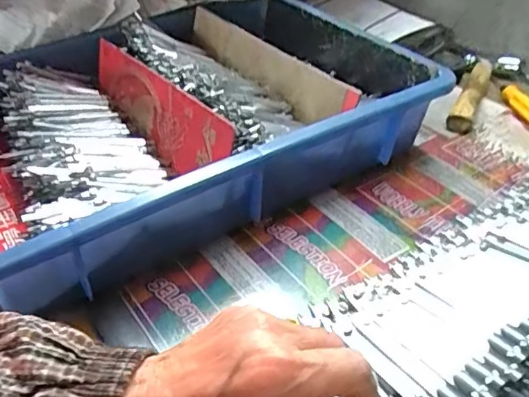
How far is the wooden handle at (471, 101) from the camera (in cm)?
55.2
